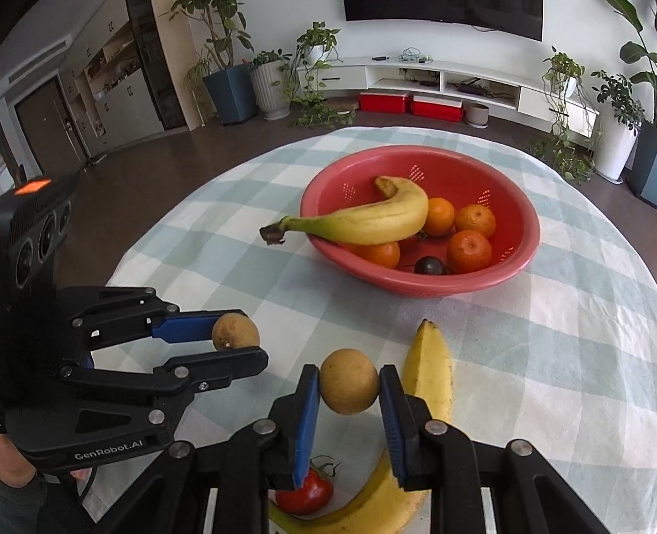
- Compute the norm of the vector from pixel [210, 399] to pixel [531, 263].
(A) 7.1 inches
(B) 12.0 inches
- B
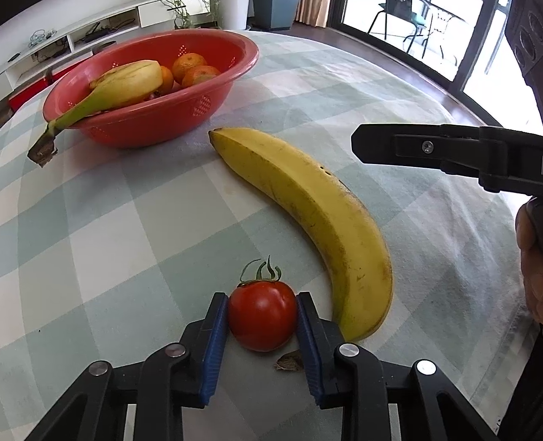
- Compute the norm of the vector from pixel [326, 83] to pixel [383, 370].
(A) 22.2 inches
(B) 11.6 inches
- B
